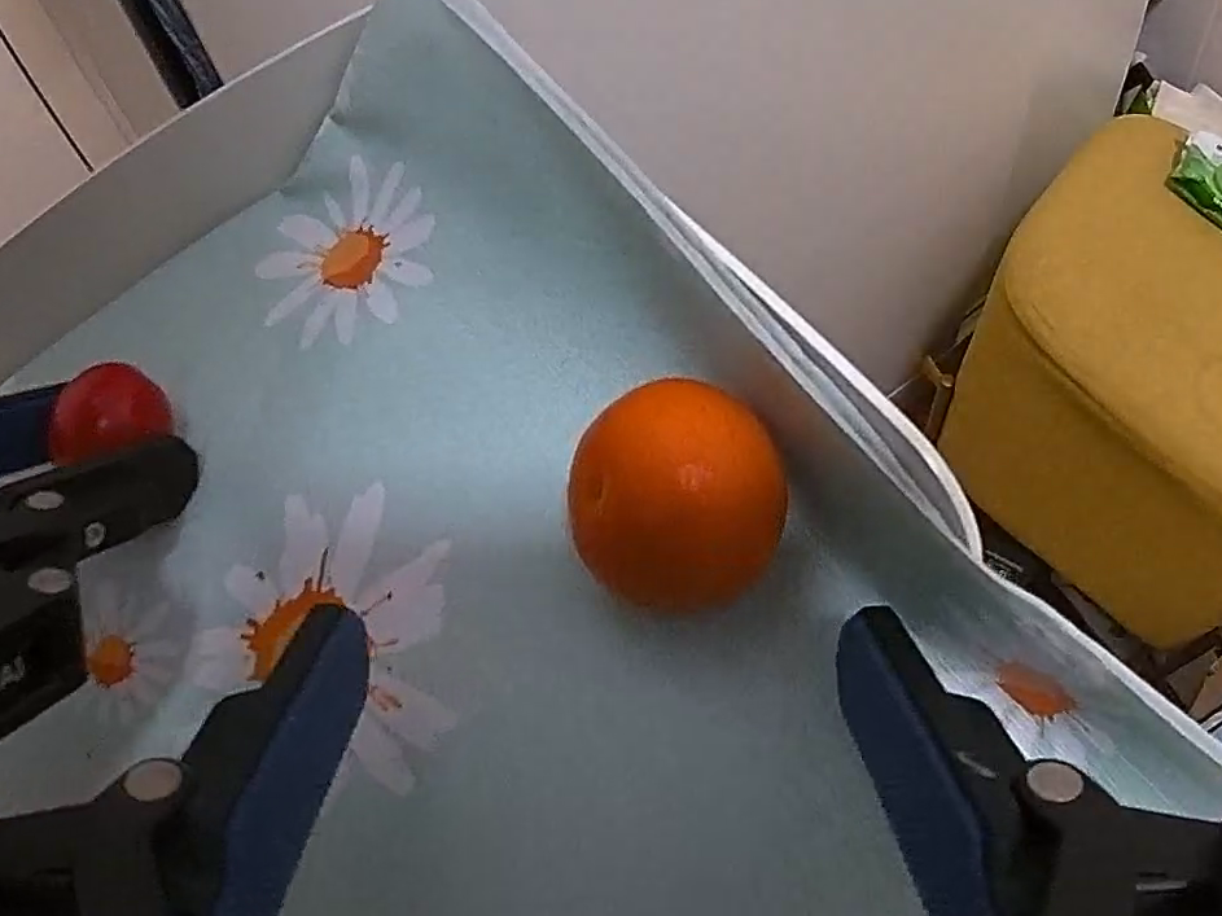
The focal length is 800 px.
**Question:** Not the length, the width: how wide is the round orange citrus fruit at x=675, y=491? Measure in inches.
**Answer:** 1.3

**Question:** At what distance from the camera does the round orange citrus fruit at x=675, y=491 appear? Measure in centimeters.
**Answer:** 11.2

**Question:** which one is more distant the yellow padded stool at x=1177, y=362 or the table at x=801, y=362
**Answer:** yellow padded stool

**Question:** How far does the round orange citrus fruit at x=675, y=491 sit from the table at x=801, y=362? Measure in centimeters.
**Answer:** 2.5

